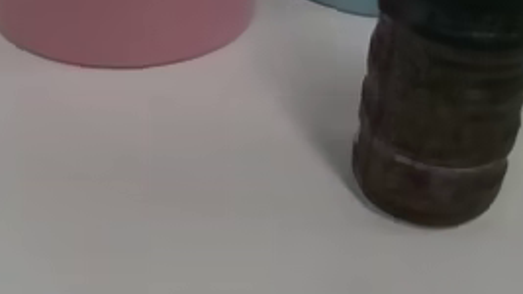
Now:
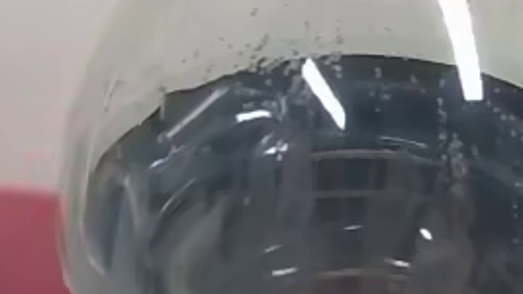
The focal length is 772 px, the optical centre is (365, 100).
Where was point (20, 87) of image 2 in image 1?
out of view
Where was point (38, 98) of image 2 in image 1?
out of view
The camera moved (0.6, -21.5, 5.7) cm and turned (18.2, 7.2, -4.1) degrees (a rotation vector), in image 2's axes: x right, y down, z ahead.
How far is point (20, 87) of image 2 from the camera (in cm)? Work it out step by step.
In image 1: out of view, so can't triangulate
Depth by eye ≈ 38.5 cm
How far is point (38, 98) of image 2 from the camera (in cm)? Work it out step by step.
In image 1: out of view, so can't triangulate
Depth by eye ≈ 39.1 cm
